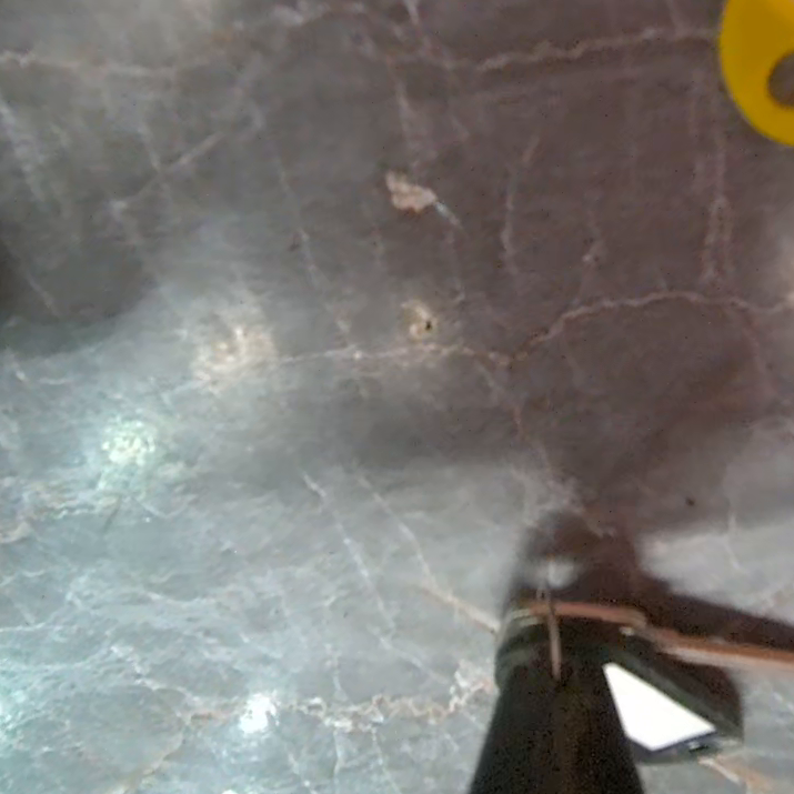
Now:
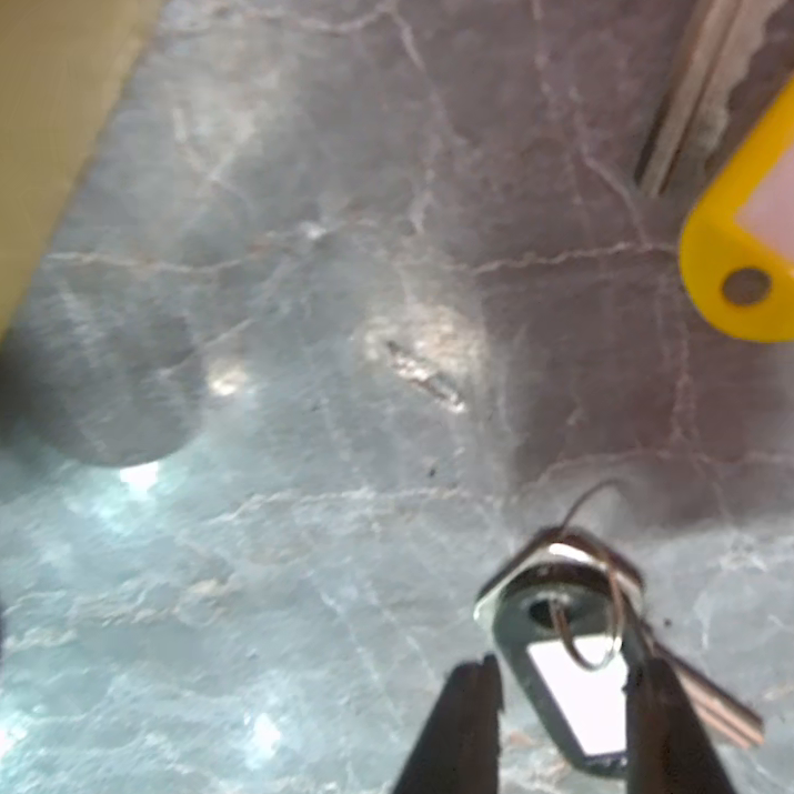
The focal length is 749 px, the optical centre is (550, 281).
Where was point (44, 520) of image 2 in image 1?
out of view
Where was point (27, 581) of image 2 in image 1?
out of view
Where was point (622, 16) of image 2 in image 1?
out of view
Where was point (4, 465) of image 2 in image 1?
out of view
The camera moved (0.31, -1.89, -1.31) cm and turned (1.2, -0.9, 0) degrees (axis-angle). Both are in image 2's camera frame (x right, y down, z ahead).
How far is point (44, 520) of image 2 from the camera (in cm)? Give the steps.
Match in image 1: out of view, so can't triangulate
Depth ≈ 12.0 cm
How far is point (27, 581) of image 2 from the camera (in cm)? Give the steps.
Match in image 1: out of view, so can't triangulate
Depth ≈ 12.6 cm
